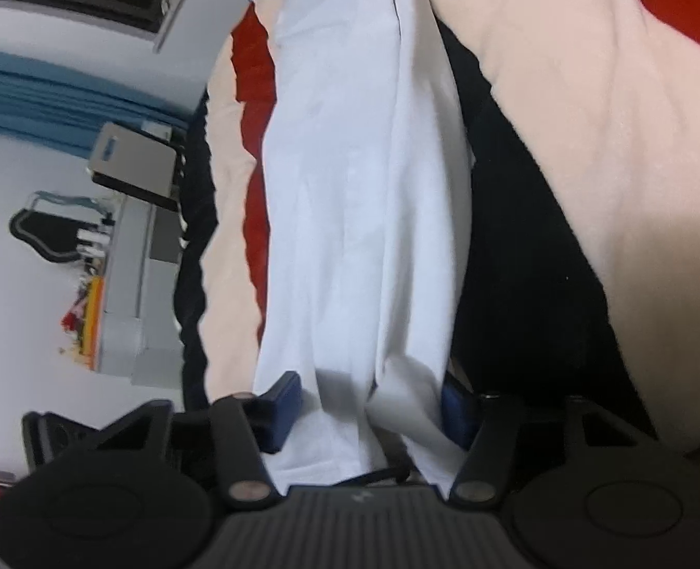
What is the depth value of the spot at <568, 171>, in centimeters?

It's 14.4 centimeters away.

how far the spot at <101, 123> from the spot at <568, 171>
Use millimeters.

The distance is about 2238 millimeters.

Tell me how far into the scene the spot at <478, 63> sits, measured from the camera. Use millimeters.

The spot at <478, 63> sits about 192 millimeters away.

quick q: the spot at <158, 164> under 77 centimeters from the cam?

no

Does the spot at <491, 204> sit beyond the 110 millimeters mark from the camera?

yes

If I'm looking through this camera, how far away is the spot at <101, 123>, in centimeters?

Approximately 163.6 centimeters.

